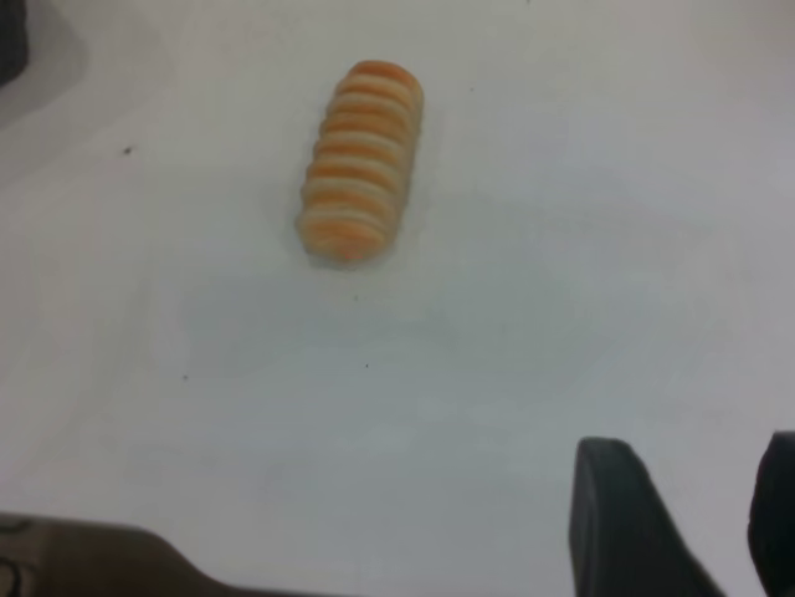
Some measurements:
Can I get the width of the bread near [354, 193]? around 6 cm
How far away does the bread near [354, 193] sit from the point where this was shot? around 45 cm
